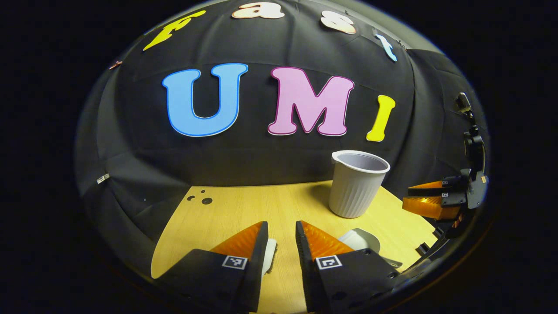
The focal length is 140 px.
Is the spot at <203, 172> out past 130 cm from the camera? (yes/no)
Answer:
no
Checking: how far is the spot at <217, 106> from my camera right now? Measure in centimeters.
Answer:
about 42.6 cm
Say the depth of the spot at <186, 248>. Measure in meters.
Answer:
about 0.297 m
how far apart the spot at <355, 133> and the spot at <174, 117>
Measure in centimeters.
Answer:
about 75.9 cm
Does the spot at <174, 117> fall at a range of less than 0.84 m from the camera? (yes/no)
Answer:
yes
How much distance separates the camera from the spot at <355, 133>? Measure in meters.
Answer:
about 0.552 m
